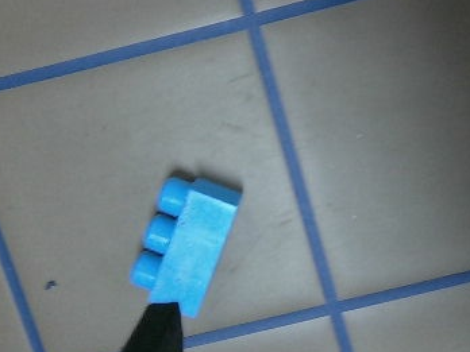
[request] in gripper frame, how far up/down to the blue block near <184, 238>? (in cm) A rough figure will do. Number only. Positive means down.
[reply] 8
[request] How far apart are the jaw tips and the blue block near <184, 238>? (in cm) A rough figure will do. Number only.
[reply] 32
